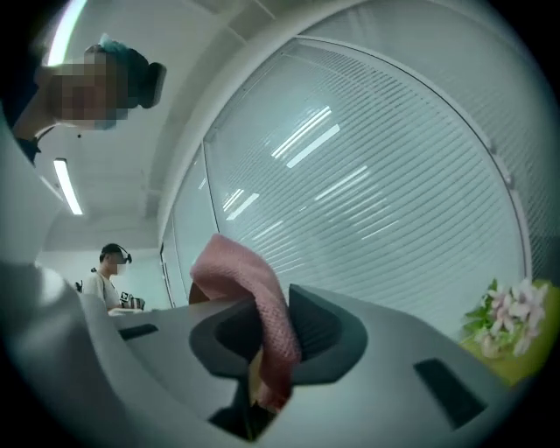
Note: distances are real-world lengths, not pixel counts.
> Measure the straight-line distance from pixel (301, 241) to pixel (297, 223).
About 0.062 m.
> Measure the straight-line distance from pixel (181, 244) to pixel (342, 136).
About 1.590 m.
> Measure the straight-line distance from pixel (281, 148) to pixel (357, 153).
About 0.288 m.
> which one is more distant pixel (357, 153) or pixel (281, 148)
Pixel (281, 148).
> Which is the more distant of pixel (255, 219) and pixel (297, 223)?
Pixel (255, 219).
